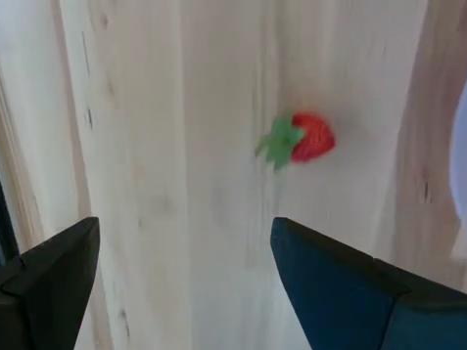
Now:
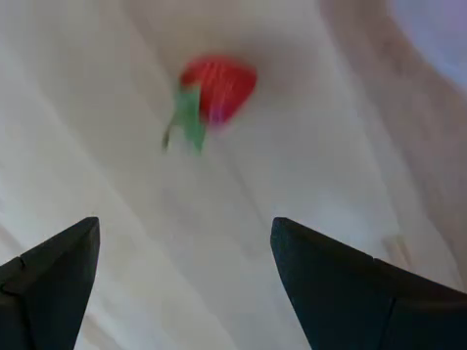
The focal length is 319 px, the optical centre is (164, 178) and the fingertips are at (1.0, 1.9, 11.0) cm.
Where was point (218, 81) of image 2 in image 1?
[316, 135]
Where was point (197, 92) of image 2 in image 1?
[300, 135]
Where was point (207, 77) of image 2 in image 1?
[311, 129]
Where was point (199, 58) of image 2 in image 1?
[310, 111]
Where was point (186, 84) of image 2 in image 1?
[294, 125]
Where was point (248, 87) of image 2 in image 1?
[332, 146]
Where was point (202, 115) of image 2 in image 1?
[293, 152]
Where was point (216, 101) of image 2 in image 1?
[306, 146]
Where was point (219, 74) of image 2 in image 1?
[319, 131]
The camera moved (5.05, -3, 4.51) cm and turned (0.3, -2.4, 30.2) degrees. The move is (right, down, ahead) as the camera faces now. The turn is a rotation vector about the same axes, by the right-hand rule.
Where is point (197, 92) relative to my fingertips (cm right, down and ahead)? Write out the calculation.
Same point in image 1: (300, 135)
Lens distortion: small
Corrected for the turn = (300, 135) rotated by (-0.3, 2.4, -30.2) degrees = (275, 69)
Parallax in x = 275 − 197 = 78 px
Pixels from centre = 275 − 164 = 111 px
Depth = (focal length × move right − pixels from centre × move ahead) / parallax = (319 × 5.05 − 111 × 4.51) / 78 = (1610.95 − 500.61) / 78 = 1110.34 / 78 = 14.2 cm
Right of the camera = (x − centre x) × depth / focal length = (197 − 164) × 14.2 / 319 = 1.5 cm
Down from the camera = (y − centre y) × depth / focal length = (92 − 178) × 14.2 / 319 = -3.8 cm
From the fingertips = (right, down, depth) − fingertips = (1.5, -3.8, 14.2) − (1.0, 1.9, 11.0) = (0.5, -5.7, 3.2) cm
Between the fingers? no
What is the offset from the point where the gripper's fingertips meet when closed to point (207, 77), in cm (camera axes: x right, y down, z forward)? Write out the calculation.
Same point in image 1: (311, 129)
Lens distortion: small
Corrected for the turn = (311, 129) rotated by (-0.3, 2.4, -30.2) degrees = (281, 58)
Parallax in x = 281 − 207 = 74 px
Pixels from centre = 281 − 164 = 117 px
Depth = (focal length × move right − pixels from centre × move ahead) / parallax = (319 × 5.05 − 117 × 4.51) / 74 = (1610.95 − 527.67) / 74 = 1083.28 / 74 = 14.6 cm
Right of the camera = (x − centre x) × depth / focal length = (207 − 164) × 14.6 / 319 = 2.0 cm
Down from the camera = (y − centre y) × depth / focal length = (77 − 178) × 14.6 / 319 = -4.6 cm
From the fingertips = (right, down, depth) − fingertips = (2.0, -4.6, 14.6) − (1.0, 1.9, 11.0) = (1.0, -6.5, 3.6) cm
Between the fingers? no
